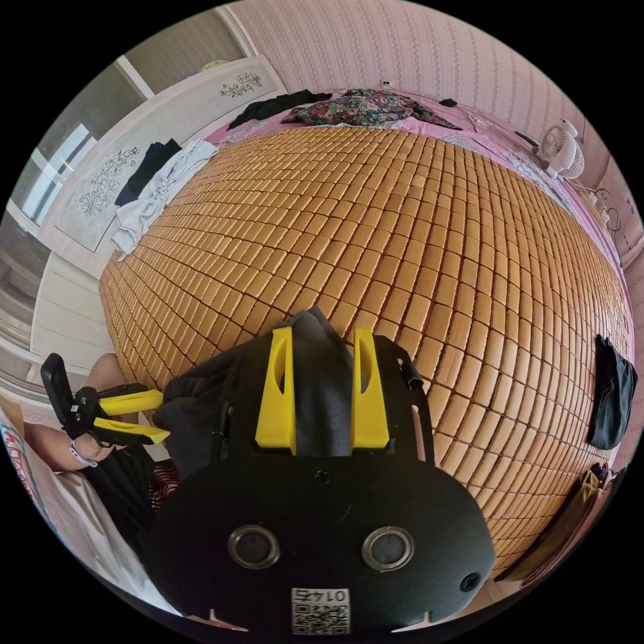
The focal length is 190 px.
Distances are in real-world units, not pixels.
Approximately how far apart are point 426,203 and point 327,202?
0.496ft

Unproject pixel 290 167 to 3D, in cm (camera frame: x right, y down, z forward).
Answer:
(-6.7, -34.2, 31.2)

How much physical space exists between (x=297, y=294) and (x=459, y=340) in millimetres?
184

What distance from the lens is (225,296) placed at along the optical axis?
24.0 cm

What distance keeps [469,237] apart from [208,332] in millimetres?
376

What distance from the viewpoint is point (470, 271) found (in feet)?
0.58

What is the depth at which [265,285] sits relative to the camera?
0.761 ft

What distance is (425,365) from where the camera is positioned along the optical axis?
0.530ft

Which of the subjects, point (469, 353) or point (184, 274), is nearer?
point (469, 353)

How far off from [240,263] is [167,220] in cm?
43.9

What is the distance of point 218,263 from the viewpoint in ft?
0.87

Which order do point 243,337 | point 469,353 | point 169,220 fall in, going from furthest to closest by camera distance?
point 169,220 > point 243,337 > point 469,353

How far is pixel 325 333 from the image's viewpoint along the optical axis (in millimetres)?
192

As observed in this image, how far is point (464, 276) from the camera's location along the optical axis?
0.581 feet

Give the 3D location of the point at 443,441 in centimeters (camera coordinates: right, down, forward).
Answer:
(11.5, 10.8, 13.8)

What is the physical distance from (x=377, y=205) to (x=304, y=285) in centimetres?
16.3

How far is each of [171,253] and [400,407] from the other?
48.0 cm

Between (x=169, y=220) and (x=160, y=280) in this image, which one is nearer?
(x=160, y=280)

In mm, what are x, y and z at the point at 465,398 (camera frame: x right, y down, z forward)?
(140, 68, 144)

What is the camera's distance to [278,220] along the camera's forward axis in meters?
0.26

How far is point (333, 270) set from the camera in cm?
21.8

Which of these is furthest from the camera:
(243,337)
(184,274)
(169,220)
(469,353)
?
(169,220)

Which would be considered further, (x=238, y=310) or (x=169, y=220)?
(x=169, y=220)
